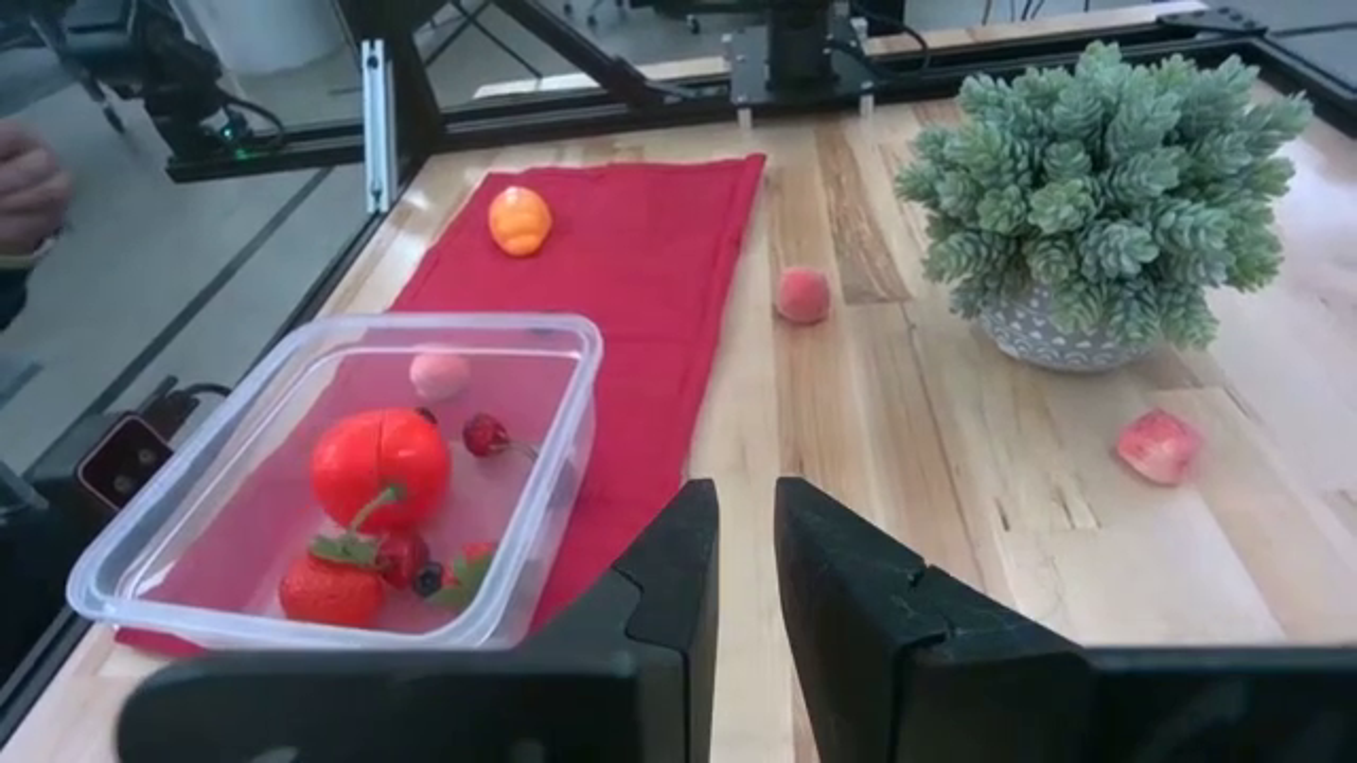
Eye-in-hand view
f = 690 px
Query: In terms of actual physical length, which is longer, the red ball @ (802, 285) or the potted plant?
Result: the potted plant
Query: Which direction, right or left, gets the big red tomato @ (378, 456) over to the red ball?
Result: right
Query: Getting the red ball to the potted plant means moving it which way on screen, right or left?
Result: right
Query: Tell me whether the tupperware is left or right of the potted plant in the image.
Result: left
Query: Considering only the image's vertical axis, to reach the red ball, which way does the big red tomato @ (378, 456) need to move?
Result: up
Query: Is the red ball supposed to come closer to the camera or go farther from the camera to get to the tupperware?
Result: closer
